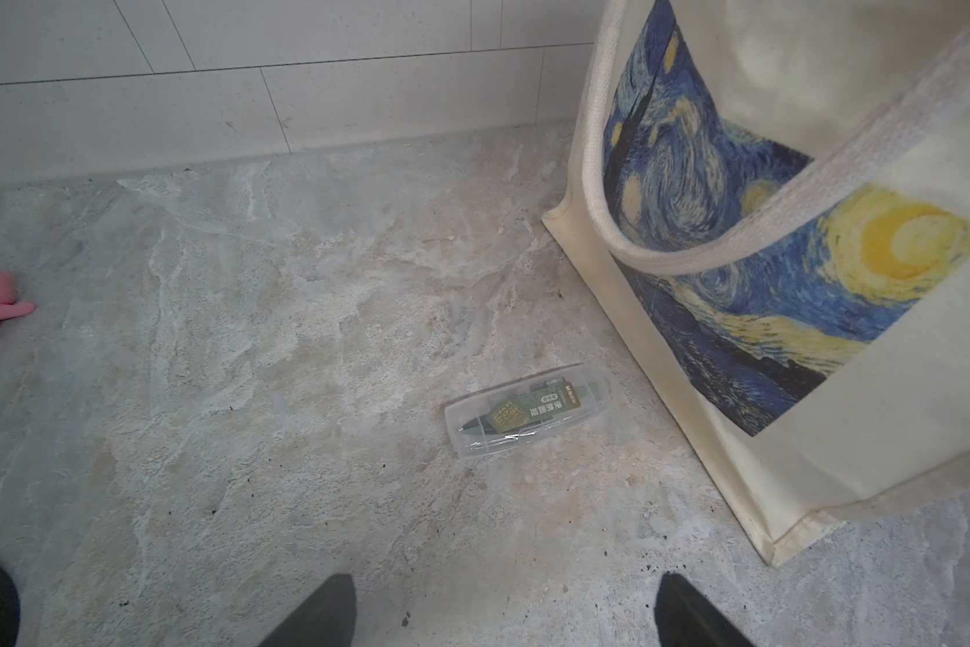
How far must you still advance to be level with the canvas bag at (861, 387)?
8.9 cm

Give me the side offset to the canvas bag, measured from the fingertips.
right by 15.9 cm

